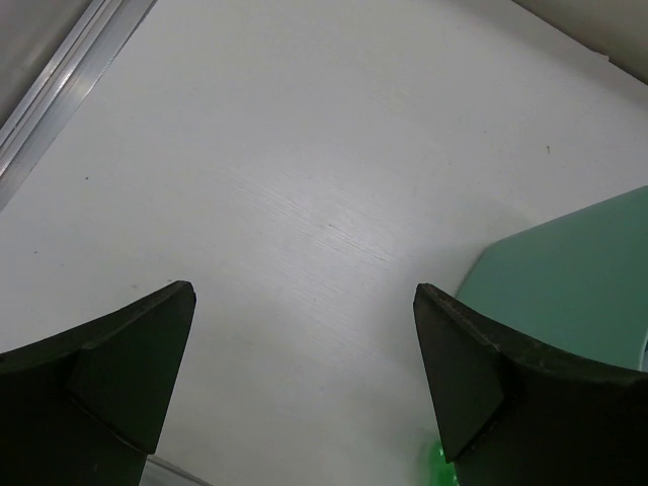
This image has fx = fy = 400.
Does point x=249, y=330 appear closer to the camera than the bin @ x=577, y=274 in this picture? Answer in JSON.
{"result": false}
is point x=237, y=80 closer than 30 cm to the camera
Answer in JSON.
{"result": false}
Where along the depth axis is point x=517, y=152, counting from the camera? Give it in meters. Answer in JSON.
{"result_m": 0.501}
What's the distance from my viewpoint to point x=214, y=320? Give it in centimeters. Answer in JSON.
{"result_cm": 41.6}
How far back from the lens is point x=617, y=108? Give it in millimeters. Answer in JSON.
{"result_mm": 534}
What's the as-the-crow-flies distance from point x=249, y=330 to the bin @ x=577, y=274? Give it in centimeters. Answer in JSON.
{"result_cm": 30.0}
